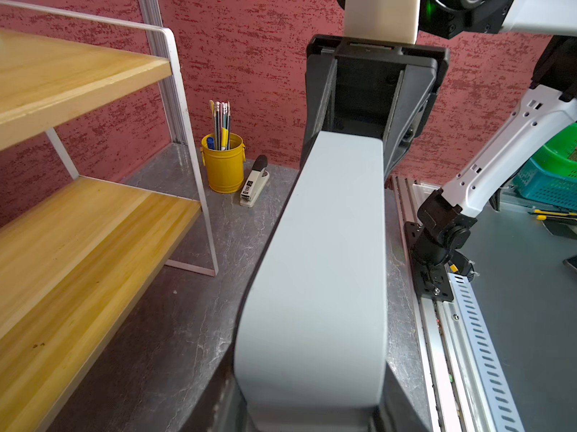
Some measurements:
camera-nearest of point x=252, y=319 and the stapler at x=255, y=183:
Point x=252, y=319
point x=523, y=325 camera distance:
432 mm
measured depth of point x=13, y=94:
159 mm
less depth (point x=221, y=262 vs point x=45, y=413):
Point x=45, y=413
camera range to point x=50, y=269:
271 mm
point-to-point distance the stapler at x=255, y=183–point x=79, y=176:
331 mm
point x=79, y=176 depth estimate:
383 mm
